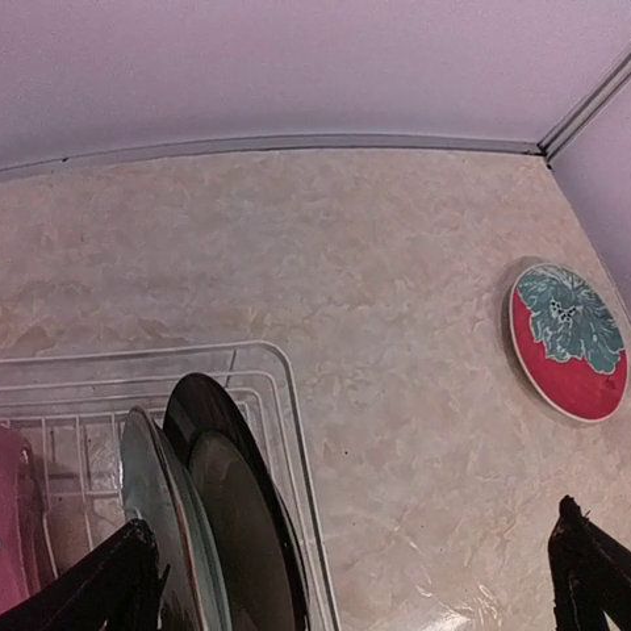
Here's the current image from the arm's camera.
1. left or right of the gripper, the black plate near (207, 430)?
Left.
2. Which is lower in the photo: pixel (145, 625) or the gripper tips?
Pixel (145, 625).
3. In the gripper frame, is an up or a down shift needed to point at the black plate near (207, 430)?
Down.
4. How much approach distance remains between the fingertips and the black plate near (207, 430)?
11.7 cm.
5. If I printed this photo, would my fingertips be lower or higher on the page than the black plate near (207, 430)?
Lower.
